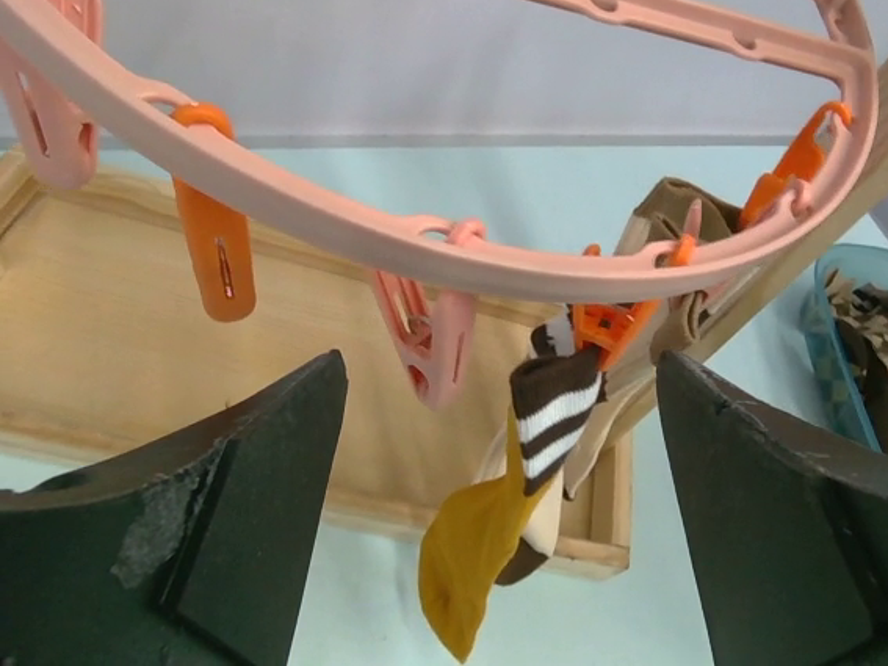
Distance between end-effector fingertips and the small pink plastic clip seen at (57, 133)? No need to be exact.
15 cm
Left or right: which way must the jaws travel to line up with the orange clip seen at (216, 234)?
Left
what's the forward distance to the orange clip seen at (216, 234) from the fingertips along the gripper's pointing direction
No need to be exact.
4 cm
